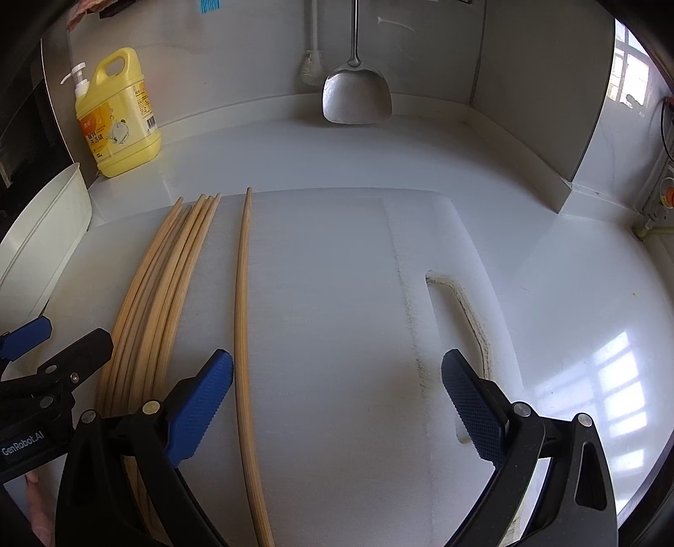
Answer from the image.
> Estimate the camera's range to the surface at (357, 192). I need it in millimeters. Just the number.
196
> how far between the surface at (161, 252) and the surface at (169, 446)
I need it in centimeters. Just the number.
15
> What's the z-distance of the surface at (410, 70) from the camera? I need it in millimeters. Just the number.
303
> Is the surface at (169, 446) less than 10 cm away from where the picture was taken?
yes
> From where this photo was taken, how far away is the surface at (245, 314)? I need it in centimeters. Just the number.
13
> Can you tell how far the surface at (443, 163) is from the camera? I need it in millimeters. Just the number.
254
